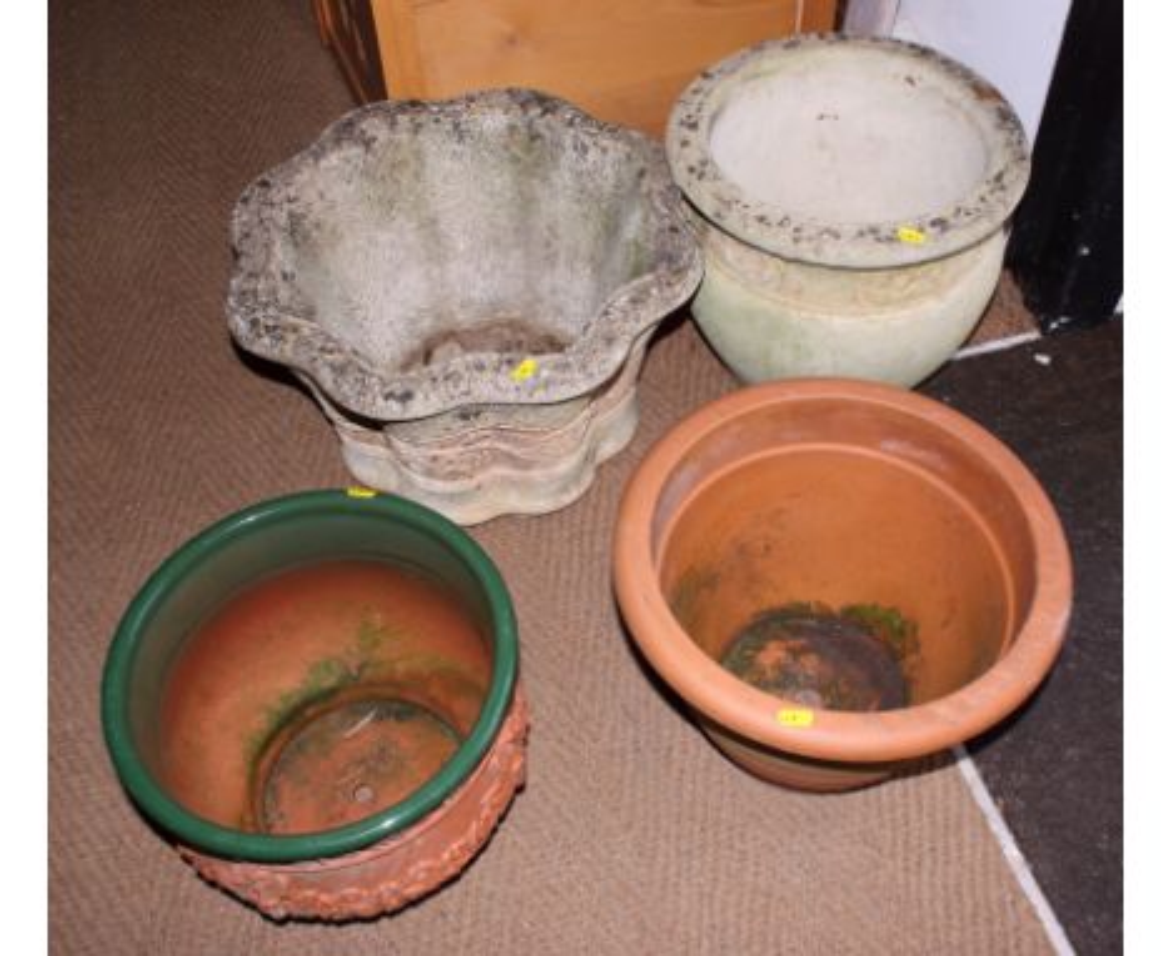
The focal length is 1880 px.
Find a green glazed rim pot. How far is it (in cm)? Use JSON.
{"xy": [299, 539], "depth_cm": 145.2}
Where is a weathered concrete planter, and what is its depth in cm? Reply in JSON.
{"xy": [469, 291], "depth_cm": 180.3}
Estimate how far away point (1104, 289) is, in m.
1.82
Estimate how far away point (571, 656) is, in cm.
165.4
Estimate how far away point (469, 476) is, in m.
1.63
